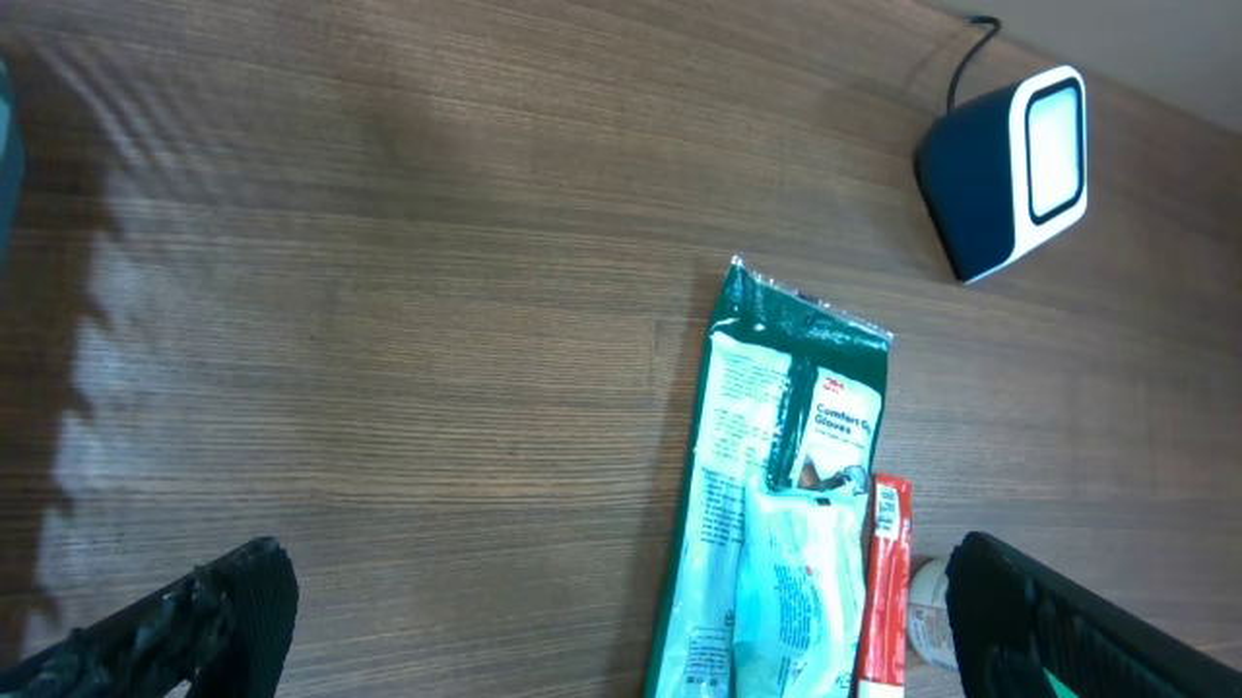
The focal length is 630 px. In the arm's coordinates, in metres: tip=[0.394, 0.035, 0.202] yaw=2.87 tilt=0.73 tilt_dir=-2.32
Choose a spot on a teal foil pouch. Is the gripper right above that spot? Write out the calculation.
Teal foil pouch: pixel (796, 357)
Where the gripper would land: (441, 499)
Error right in the picture: about 0.197 m
Error up in the picture: about 0.081 m
Picture right, in the arm's axes = (cos(yaw), sin(yaw)) = (cos(2.87), sin(2.87)) = (-0.963, 0.268)
Picture up, in the arm's axes = (-sin(yaw), cos(yaw)) = (-0.268, -0.963)
Move = error right * picture right + error up * picture up = 0.197 * (-0.963, 0.268) + 0.081 * (-0.268, -0.963) = (-0.211, -0.025) m
New position = tip + move = (0.394, 0.035) + (-0.211, -0.025) = (0.183, 0.010) m
Length of the move = sqrt((-0.211)^2 + (-0.025)^2) = 0.212 m
Lined up (within 0.02 m)? 0.212 >= 0.02, so no
